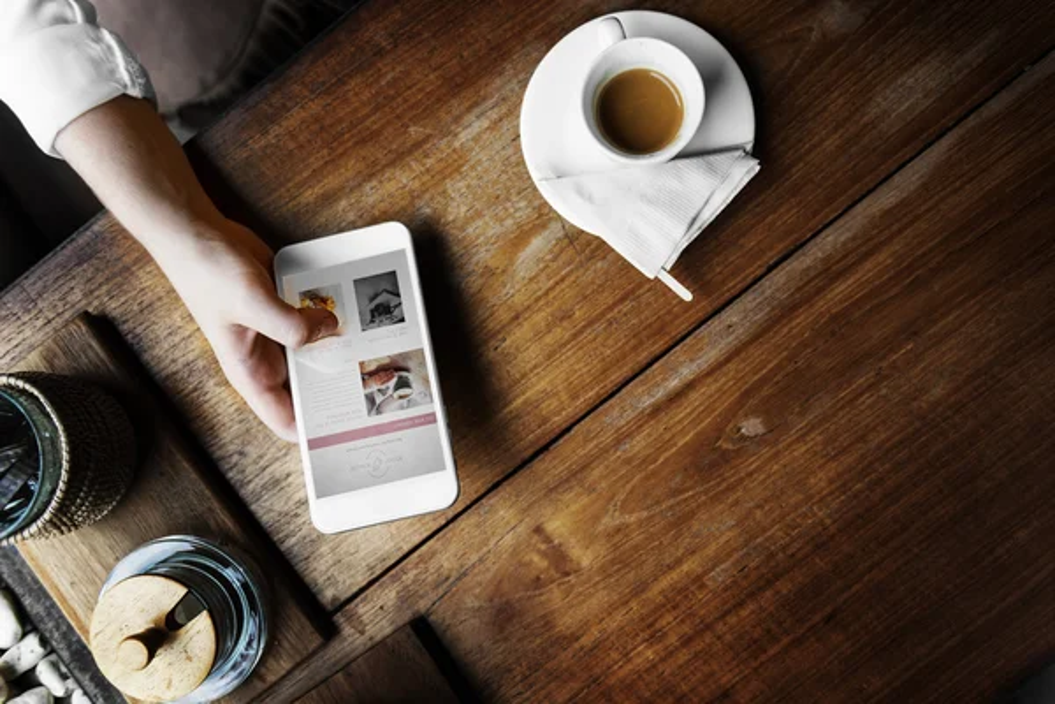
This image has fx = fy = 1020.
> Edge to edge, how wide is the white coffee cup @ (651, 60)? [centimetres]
8 centimetres
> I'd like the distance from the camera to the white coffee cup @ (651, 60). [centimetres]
55 centimetres
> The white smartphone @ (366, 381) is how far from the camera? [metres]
0.57 metres
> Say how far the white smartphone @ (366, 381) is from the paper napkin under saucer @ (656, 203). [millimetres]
187 millimetres
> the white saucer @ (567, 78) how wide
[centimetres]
13 centimetres
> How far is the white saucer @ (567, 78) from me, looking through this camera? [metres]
0.57 metres
